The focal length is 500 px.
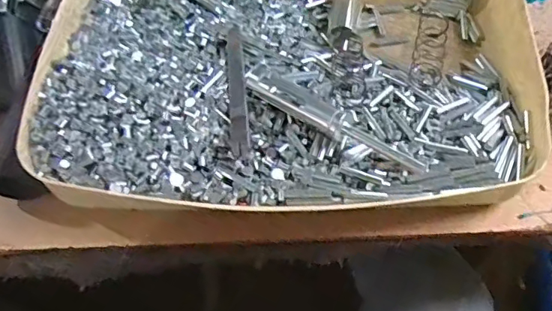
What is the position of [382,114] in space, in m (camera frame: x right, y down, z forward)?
(0.074, -0.028, 0.339)

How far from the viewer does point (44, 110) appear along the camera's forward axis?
33.7 cm

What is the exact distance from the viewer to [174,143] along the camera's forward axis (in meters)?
0.324

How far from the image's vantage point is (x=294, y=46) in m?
0.391

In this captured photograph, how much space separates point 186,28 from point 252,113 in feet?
0.373

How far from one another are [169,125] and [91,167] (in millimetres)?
51

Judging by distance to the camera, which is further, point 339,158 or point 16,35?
point 16,35

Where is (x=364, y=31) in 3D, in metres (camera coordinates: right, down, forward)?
(0.075, -0.104, 0.414)

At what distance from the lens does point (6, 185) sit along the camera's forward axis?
0.350m

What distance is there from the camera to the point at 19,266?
343 mm

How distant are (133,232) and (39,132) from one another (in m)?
0.082

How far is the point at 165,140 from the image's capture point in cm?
32.6

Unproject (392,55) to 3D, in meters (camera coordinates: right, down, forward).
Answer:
(0.097, -0.082, 0.404)

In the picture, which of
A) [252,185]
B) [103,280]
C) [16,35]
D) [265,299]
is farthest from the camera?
[265,299]

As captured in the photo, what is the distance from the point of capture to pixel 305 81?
14.04 inches

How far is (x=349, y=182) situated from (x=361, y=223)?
3.9 cm

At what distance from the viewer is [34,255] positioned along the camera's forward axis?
340mm

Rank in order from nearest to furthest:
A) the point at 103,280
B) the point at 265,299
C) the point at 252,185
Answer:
the point at 252,185 < the point at 103,280 < the point at 265,299

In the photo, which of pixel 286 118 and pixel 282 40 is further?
pixel 282 40

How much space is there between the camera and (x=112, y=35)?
1.315ft

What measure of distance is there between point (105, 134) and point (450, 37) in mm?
266
